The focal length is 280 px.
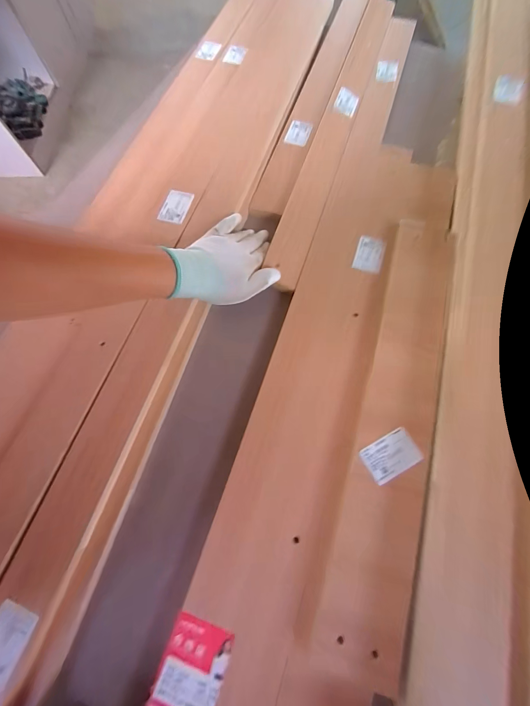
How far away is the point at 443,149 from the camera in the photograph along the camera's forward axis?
1.771 feet

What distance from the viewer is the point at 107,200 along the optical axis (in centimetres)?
42.8

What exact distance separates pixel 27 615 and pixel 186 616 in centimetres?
15.3

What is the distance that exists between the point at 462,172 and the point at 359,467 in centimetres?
50.8

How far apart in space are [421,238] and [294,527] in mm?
440

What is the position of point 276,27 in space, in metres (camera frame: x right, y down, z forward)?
(0.026, -0.722, 0.629)

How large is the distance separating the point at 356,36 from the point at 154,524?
1024 mm

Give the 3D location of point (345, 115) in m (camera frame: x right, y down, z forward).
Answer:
(0.151, -0.448, 0.534)

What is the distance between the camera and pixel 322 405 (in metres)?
0.356

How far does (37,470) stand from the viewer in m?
0.308

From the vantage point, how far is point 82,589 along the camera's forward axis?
290 mm

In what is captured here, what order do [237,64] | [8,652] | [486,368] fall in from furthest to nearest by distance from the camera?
1. [237,64]
2. [486,368]
3. [8,652]

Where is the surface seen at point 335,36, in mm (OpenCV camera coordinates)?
(161, -725, 650)

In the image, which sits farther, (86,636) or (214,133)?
(214,133)

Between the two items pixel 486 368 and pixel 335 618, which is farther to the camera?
pixel 486 368

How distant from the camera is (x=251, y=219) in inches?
18.10

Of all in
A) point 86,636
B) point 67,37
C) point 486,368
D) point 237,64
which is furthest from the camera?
point 67,37

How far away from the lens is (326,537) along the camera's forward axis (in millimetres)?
295

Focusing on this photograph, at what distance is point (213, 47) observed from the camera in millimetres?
610

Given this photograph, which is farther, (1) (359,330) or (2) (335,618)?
(1) (359,330)

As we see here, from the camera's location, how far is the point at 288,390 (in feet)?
1.205

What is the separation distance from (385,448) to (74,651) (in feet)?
1.326

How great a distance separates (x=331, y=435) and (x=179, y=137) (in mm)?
560
